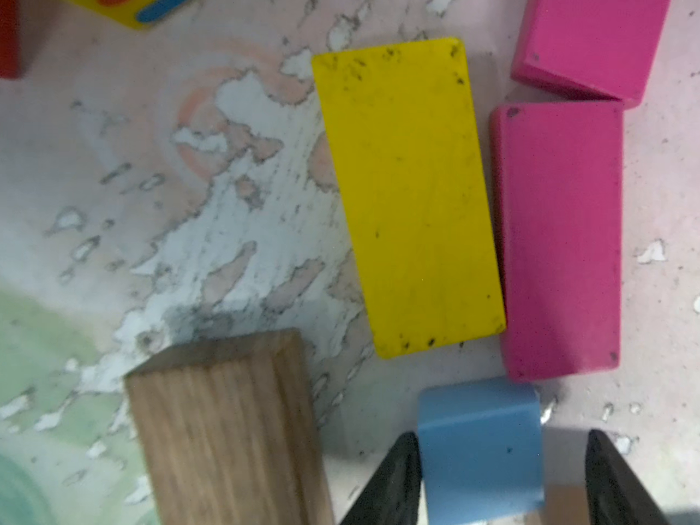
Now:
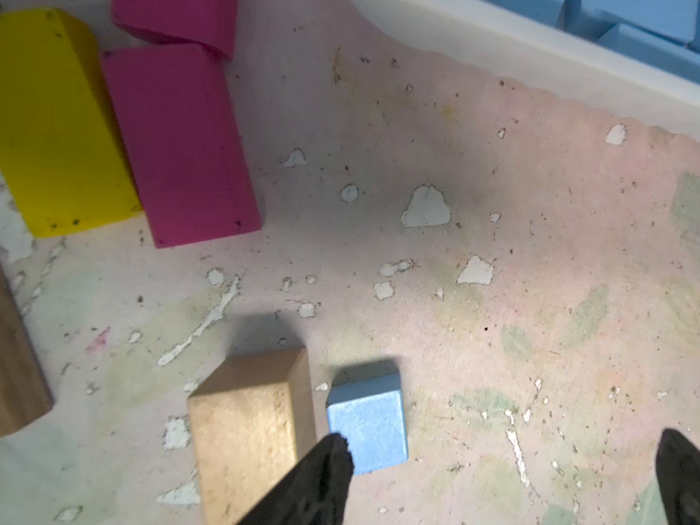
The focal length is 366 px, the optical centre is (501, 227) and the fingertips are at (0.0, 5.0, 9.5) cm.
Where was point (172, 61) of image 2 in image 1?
[584, 125]
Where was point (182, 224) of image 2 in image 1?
[548, 352]
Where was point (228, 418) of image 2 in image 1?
out of view
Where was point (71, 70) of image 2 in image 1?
[465, 131]
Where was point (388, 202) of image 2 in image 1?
out of view
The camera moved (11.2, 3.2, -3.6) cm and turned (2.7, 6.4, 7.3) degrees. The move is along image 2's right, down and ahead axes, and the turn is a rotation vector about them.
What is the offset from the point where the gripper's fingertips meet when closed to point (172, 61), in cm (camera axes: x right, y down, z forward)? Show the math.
Same point in image 1: (584, 125)
Lens distortion: small
Corrected for the turn = (584, 125) rotated by (-2.7, -6.4, -7.3) degrees = (529, 138)
Shift in x = 529 - 172 = 357 px
Pixels from centre = 529 - 501 = 28 px
Depth = (focal length * move right - pixels from centre * move ahead) / shift = (366 * 11.2 - 28 * (-3.6)) / 357 = (4099.2 - (-100.8)) / 357 = 4200 / 357 = 11.8 cm
Right of the camera ~ -10.6 cm
Down from the camera ~ -5.0 cm
From the fingertips = (right, down, depth) - fingertips = (-10.6, -5.0, 11.8) - (0.0, 5.0, 9.5) = (-10.6, -10.0, 2.3) cm
Between the fingers? no
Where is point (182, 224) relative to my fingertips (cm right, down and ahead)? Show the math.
Same point in image 1: (548, 352)
Lens distortion: small
Corrected for the turn = (548, 352) rotated by (-2.7, -6.4, -7.3) degrees = (524, 366)
Shift in x = 524 - 182 = 342 px
Pixels from centre = 524 - 501 = 23 px
Depth = (focal length * move right - pixels from centre * move ahead) / shift = (366 * 11.2 - 23 * (-3.6)) / 342 = (4099.2 - (-82.8)) / 342 = 4182 / 342 = 12.2 cm
Right of the camera = (x - centre x) * depth / focal length = (182 - 501) * 12.2 / 366 = -10.6 cm
Down from the camera = (y - centre y) * depth / focal length = (224 - 227) * 12.2 / 366 = -0.1 cm
From the fingertips = (right, down, depth) - fingertips = (-10.6, -0.1, 12.2) - (0.0, 5.0, 9.5) = (-10.6, -5.1, 2.7) cm
Between the fingers? no
